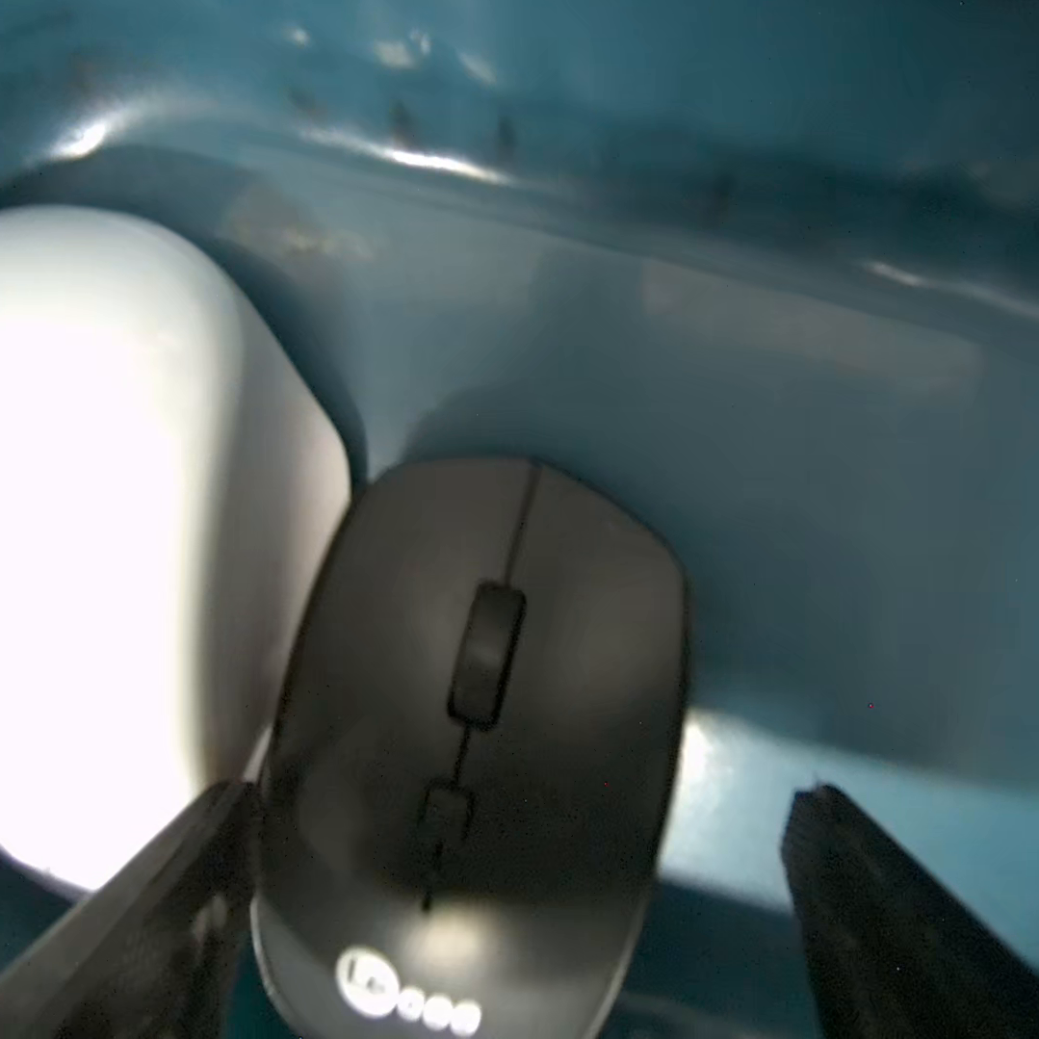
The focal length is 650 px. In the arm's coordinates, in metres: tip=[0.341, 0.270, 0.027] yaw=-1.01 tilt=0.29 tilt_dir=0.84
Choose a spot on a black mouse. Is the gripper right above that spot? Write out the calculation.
Black mouse: pixel (484, 691)
Going straight down, the gripper lands at: (536, 820)
Gap right in the picture ≈ -0.007 m
Gap up in the picture ≈ 0.023 m
Picture right, in the arm's axes = (cos(yaw), sin(yaw)) = (cos(-1.01), sin(-1.01)) = (0.532, -0.847)
Picture up, in the arm's axes = (-sin(yaw), cos(yaw)) = (0.847, 0.532)
Move = gap right × picture right + gap up × picture up = -0.007 × (0.532, -0.847) + 0.023 × (0.847, 0.532) = (0.016, 0.018) m
New position = tip + move = (0.341, 0.270) + (0.016, 0.018) = (0.357, 0.288) m
Distance to move = √(0.016² + 0.018²) = 0.024 m
Lined up (within 0.02 m)? 0.024 ≥ 0.02, so no
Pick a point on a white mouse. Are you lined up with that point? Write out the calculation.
White mouse: pixel (99, 487)
Going straight down, the gripper lands at: (536, 820)
Gap right in the picture ≈ -0.054 m
Gap up in the picture ≈ 0.048 m
Picture right, in the arm's axes = (cos(yaw), sin(yaw)) = (cos(-1.01), sin(-1.01)) = (0.532, -0.847)
Picture up, in the arm's axes = (-sin(yaw), cos(yaw)) = (0.847, 0.532)
Move = gap right × picture right + gap up × picture up = -0.054 × (0.532, -0.847) + 0.048 × (0.847, 0.532) = (0.012, 0.071) m
New position = tip + move = (0.341, 0.270) + (0.012, 0.071) = (0.353, 0.341) m
Distance to move = √(0.012² + 0.071²) = 0.072 m
Lined up (within 0.02 m)? 0.072 ≥ 0.02, so no
